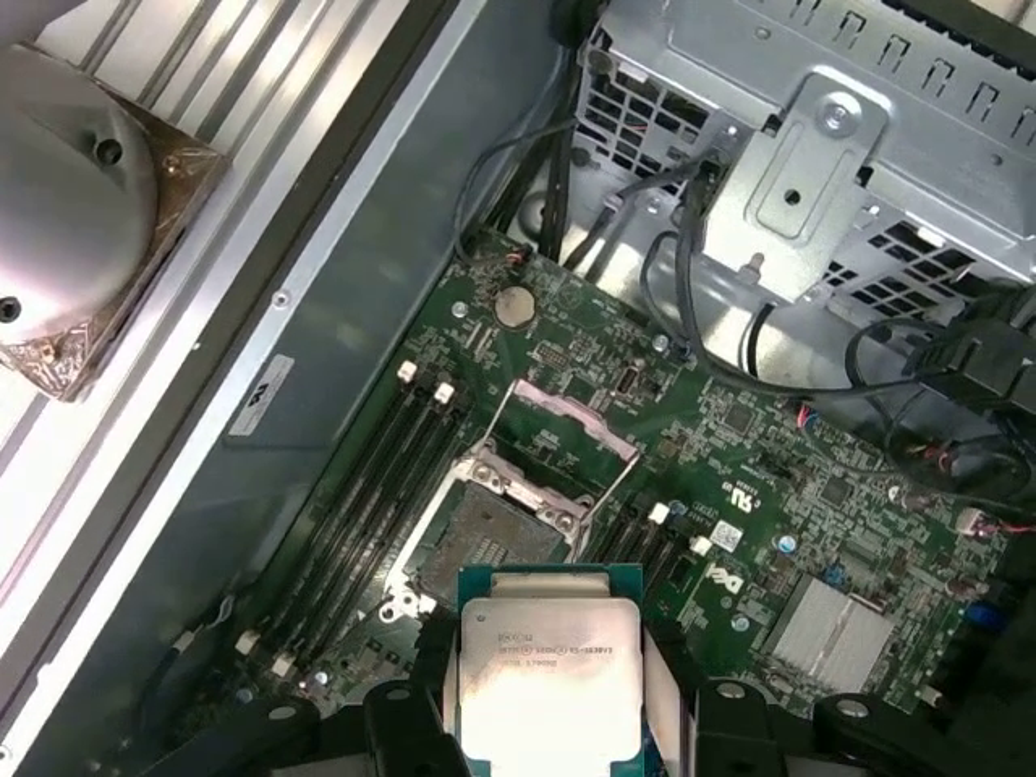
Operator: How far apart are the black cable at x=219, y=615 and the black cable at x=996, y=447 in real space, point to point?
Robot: Roughly 364mm in a straight line.
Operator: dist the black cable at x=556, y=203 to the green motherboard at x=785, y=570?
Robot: They're about 215mm apart.
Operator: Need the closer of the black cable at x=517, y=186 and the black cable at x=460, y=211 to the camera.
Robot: The black cable at x=460, y=211 is the nearer one.
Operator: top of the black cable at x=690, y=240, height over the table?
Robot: It reaches 87mm.
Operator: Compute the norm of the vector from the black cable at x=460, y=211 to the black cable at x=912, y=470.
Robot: Roughly 247mm in a straight line.
